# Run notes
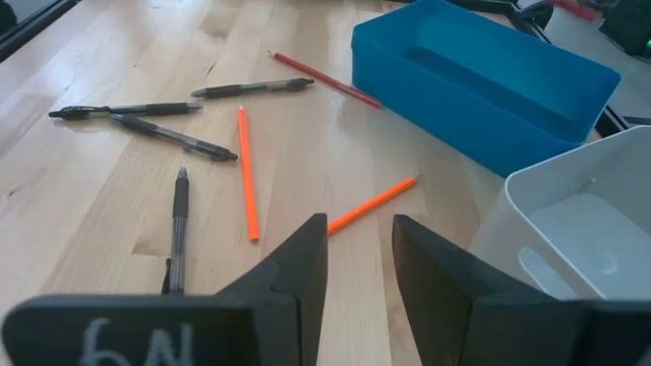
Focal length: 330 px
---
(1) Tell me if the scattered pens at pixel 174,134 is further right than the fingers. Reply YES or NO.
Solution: NO
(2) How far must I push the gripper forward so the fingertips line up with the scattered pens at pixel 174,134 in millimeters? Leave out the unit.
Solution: 219
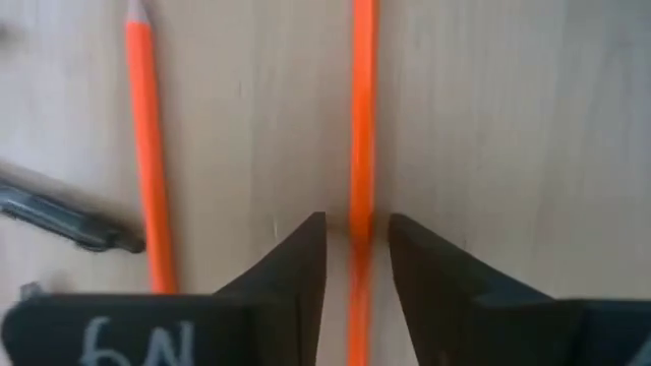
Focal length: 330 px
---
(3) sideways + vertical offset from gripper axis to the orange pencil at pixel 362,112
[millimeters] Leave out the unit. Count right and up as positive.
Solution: [1, 40]
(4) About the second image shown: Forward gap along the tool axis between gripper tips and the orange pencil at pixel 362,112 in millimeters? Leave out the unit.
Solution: 6
